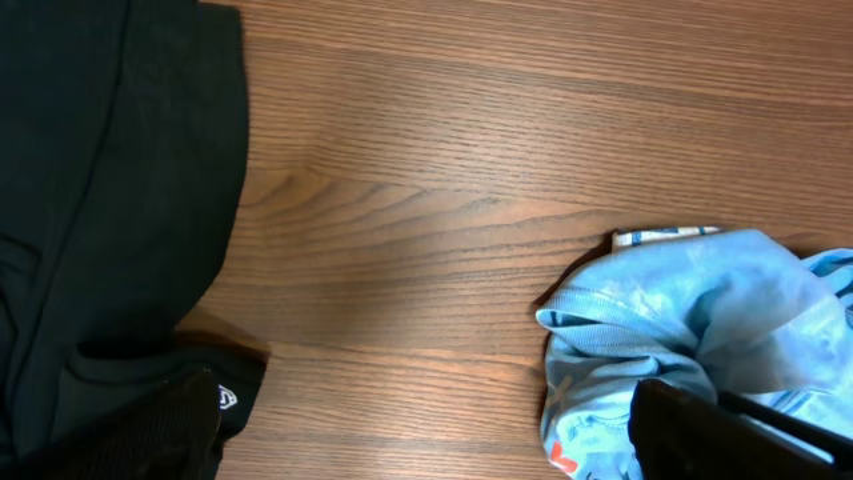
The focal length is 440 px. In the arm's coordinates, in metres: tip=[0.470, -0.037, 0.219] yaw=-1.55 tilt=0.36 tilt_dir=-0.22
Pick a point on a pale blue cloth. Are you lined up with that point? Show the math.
Pale blue cloth: at (709, 314)
Where the gripper would land: (398, 254)
Gap right in the image ~ 0.214 m
Gap up in the image ~ -0.034 m
Image right, in the arm's axes = (cos(yaw), sin(yaw)) = (cos(-1.55), sin(-1.55)) = (0.021, -1.000)
Image up, in the arm's axes = (-sin(yaw), cos(yaw)) = (1.000, 0.021)
Move = gap right * image right + gap up * image up = 0.214 * (0.021, -1.000) + (-0.034) * (1.000, 0.021) = (-0.030, -0.215) m
Target = tip + move = (0.470, -0.037) + (-0.030, -0.215) = (0.440, -0.252) m
Length of the move = sqrt((-0.030)**2 + (-0.215)**2) = 0.217 m
Lined up (within 0.02 m)? 0.217 >= 0.02, so no
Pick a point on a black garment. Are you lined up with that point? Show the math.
Black garment: at (125, 115)
Where the gripper would land: (398, 254)
Gap right in the image ~ -0.179 m
Gap up in the image ~ 0.094 m
Image right, in the arm's axes = (cos(yaw), sin(yaw)) = (cos(-1.55), sin(-1.55)) = (0.021, -1.000)
Image up, in the arm's axes = (-sin(yaw), cos(yaw)) = (1.000, 0.021)
Move = gap right * image right + gap up * image up = -0.179 * (0.021, -1.000) + 0.094 * (1.000, 0.021) = (0.090, 0.181) m
Target = tip + move = (0.470, -0.037) + (0.090, 0.181) = (0.560, 0.144) m
Length of the move = sqrt(0.090**2 + 0.181**2) = 0.202 m
Lined up (within 0.02 m)? 0.202 >= 0.02, so no
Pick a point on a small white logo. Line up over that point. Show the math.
Small white logo: at (232, 398)
Where the gripper would land: (398, 254)
Gap right in the image ~ -0.118 m
Gap up in the image ~ -0.102 m
Image right, in the arm's axes = (cos(yaw), sin(yaw)) = (cos(-1.55), sin(-1.55)) = (0.021, -1.000)
Image up, in the arm's axes = (-sin(yaw), cos(yaw)) = (1.000, 0.021)
Move = gap right * image right + gap up * image up = -0.118 * (0.021, -1.000) + (-0.102) * (1.000, 0.021) = (-0.104, 0.116) m
Target = tip + move = (0.470, -0.037) + (-0.104, 0.116) = (0.366, 0.079) m
Length of the move = sqrt((-0.104)**2 + 0.116**2) = 0.156 m
Lined up before the move (within 0.02 m)? 0.156 >= 0.02, so no
